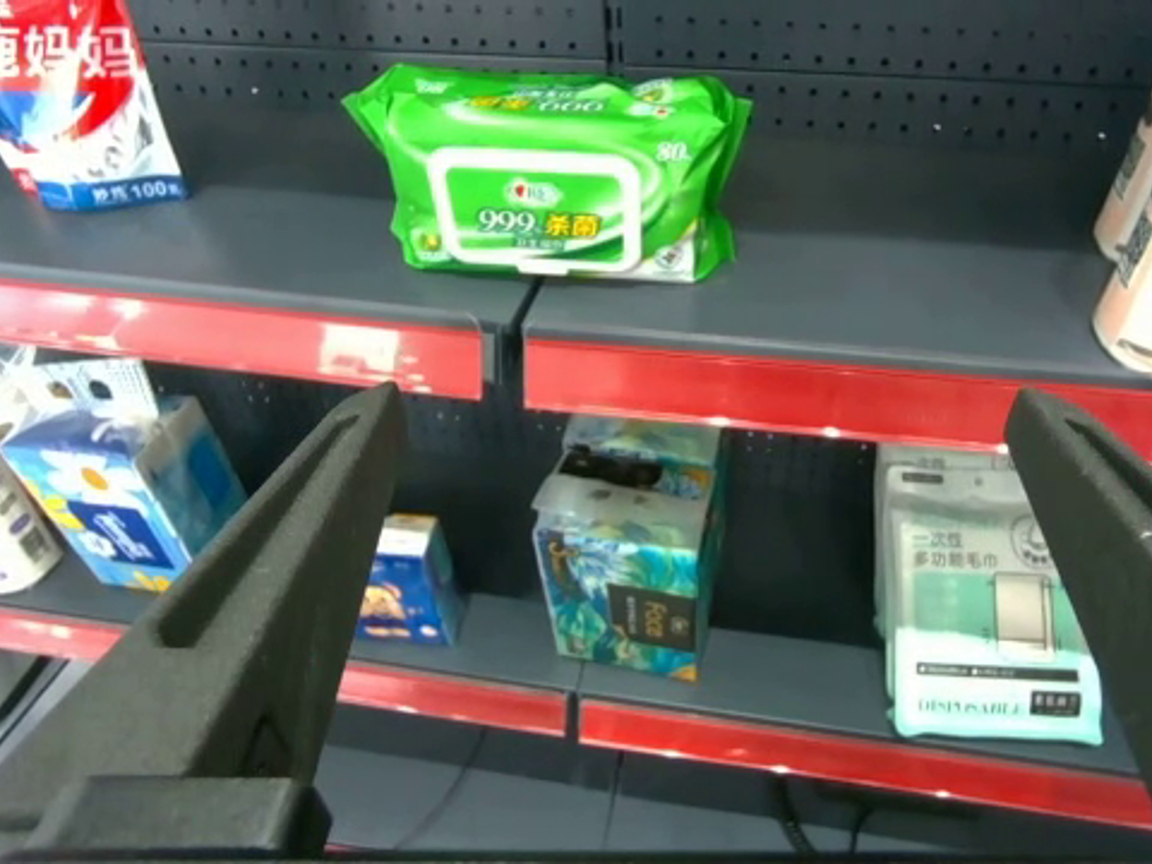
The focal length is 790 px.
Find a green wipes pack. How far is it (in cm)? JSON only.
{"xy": [560, 169], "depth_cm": 41.5}
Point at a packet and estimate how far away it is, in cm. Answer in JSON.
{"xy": [42, 56], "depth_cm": 49.1}
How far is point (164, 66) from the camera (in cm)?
66.2
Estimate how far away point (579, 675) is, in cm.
70.5
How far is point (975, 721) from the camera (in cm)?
66.3
